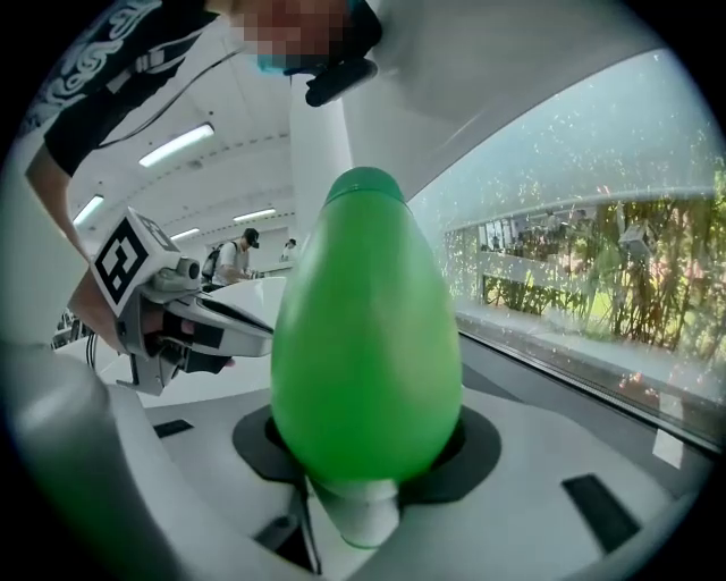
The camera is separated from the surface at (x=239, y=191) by 305.9 centimeters.
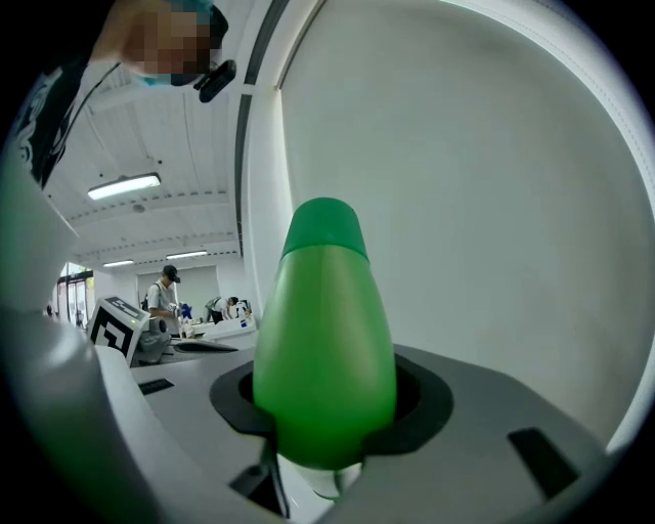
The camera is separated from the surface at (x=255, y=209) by 59.3 centimeters.
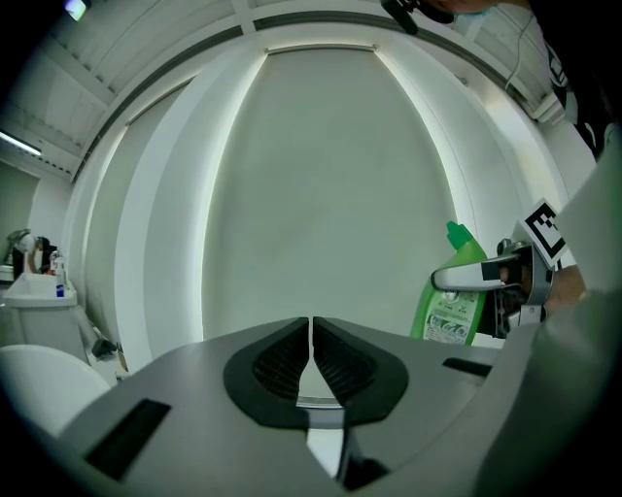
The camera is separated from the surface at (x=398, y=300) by 35.2 centimeters.
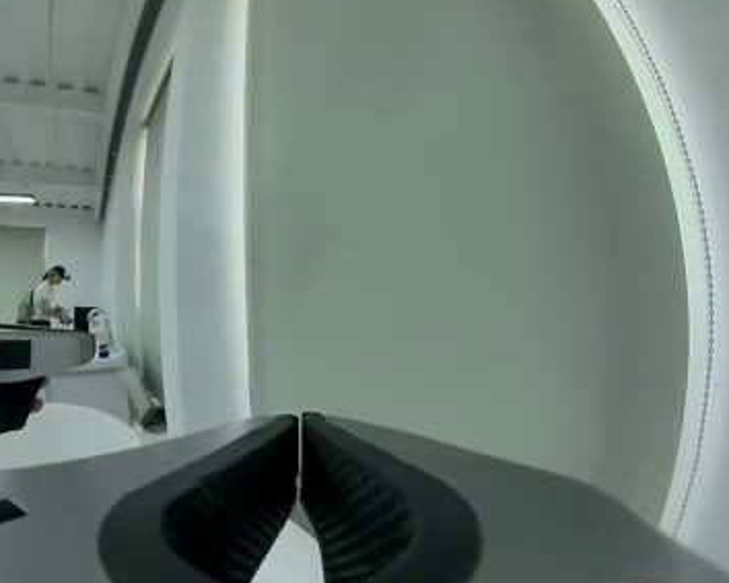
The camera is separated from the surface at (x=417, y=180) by 42.0 centimeters.
